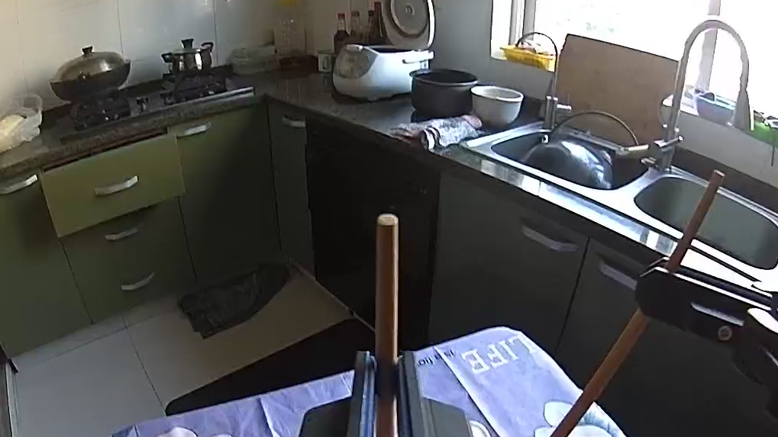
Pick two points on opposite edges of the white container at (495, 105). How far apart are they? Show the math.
Physical size ~ 13.3 cm
Edge pixels: (472, 106), (520, 106)
Size in the image = 520 - 472 = 48 px
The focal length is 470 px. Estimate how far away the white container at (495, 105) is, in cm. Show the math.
Distance from the camera = focal length * physical size / size in the image = 470 * 13.3 / 48 = 130.2 cm
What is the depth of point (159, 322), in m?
1.736
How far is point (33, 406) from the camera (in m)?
1.280
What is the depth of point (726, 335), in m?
0.122
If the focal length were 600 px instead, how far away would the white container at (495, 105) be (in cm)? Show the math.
Distance from the camera = focal length * physical size / size in the image = 600 * 13.3 / 48 = 166.2 cm
